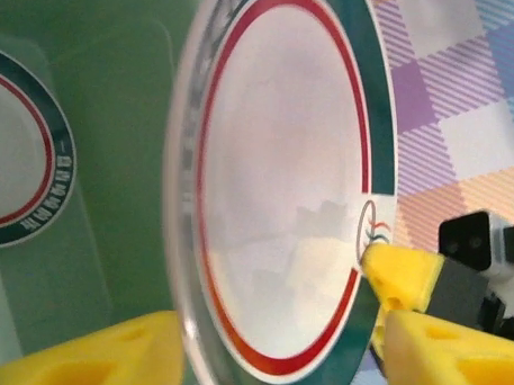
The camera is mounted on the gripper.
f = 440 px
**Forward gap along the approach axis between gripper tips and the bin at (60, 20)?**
I'd say 38.3 cm.

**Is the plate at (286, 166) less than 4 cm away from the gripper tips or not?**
nope

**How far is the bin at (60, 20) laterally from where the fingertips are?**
That's 21.5 cm left.

